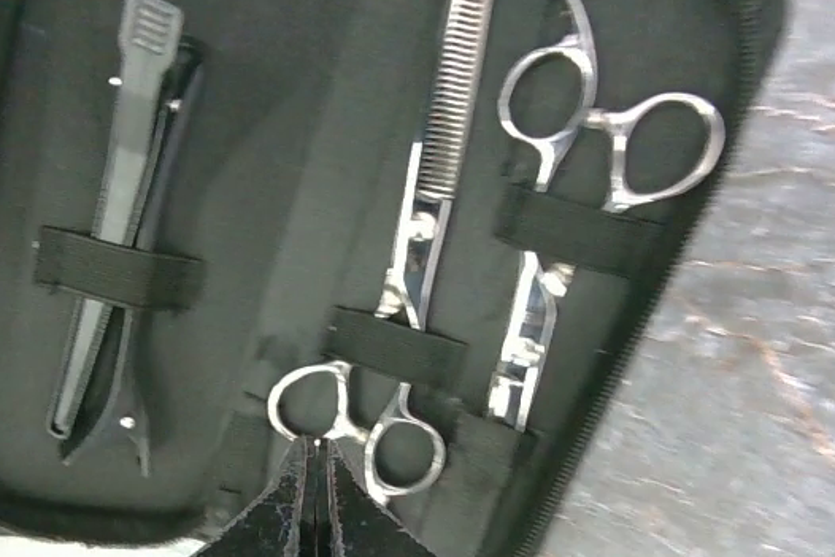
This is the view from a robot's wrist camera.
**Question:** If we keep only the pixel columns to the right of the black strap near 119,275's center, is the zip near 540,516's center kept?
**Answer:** yes

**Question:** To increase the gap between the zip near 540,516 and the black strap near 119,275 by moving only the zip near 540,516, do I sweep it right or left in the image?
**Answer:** right

